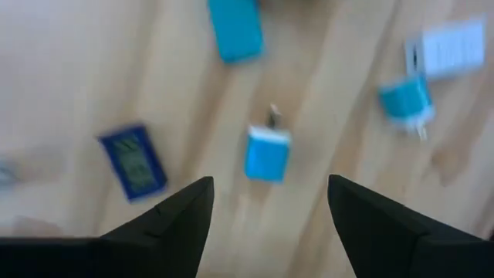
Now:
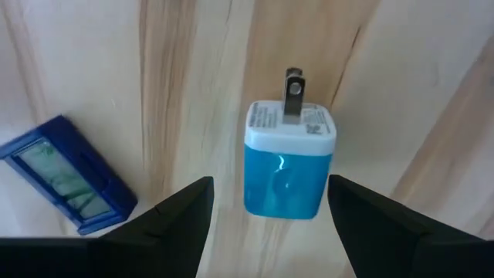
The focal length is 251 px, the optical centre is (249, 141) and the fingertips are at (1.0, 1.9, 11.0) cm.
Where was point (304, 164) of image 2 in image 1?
[276, 149]
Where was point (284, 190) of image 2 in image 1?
[265, 161]
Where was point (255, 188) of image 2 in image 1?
[251, 159]
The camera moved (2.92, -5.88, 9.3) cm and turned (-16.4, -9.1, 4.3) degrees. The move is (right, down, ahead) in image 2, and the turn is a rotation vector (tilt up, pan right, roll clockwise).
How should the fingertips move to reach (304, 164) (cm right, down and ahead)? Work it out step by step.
In image 1: (276, 149)
Lens distortion: small
Without the rotation = (276, 149) rotated by (16.4, 9.1, -4.3) degrees = (317, 71)
Parallax in y = 71 - 164 = -93 px
Pixels from centre = 71 - 141 = -70 px
Depth = (focal length * move down - pixels from centre * move ahead) / parallax = (251 * (-5.88) - (-70) * 9.3) / (-93) = (-1475.88 - (-651)) / (-93) = -824.88 / (-93) = 8.9 cm
Right of the camera = (x - centre x) * depth / focal length = (304 - 249) * 8.9 / 251 = 2.0 cm
Down from the camera = (y - centre y) * depth / focal length = (164 - 141) * 8.9 / 251 = 0.8 cm
Offset = (right, down, depth) - fingertips = (2.0, 0.8, 8.9) - (1.0, 1.9, 11.0) = (1.0, -1.1, -2.1) cm
If I closed now, would that point be between the fingertips? maybe
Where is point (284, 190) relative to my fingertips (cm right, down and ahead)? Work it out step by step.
In image 1: (265, 161)
Lens distortion: small
Without the rotation = (265, 161) rotated by (16.4, 9.1, -4.3) degrees = (305, 85)
Parallax in y = 85 - 190 = -105 px
Pixels from centre = 85 - 141 = -56 px
Depth = (focal length * move down - pixels from centre * move ahead) / parallax = (251 * (-5.88) - (-56) * 9.3) / (-105) = (-1475.88 - (-520.8)) / (-105) = -955.08 / (-105) = 9.1 cm
Right of the camera = (x - centre x) * depth / focal length = (284 - 249) * 9.1 / 251 = 1.3 cm
Down from the camera = (y - centre y) * depth / focal length = (190 - 141) * 9.1 / 251 = 1.8 cm
Offset = (right, down, depth) - fingertips = (1.3, 1.8, 9.1) - (1.0, 1.9, 11.0) = (0.3, -0.1, -1.9) cm
If I closed now, would that point be between the fingertips? yes
